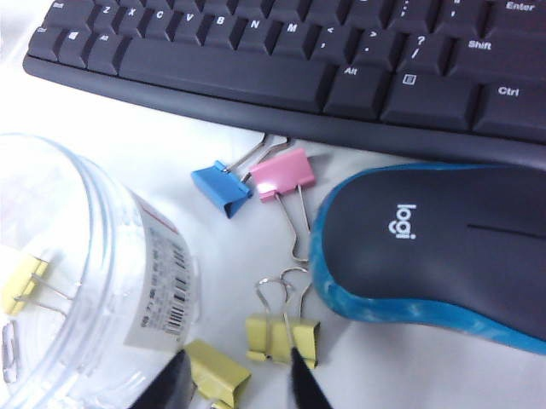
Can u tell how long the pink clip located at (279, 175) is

2.5 cm.

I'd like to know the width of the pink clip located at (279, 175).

1.6 cm.

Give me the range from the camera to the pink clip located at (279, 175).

16.9 cm.

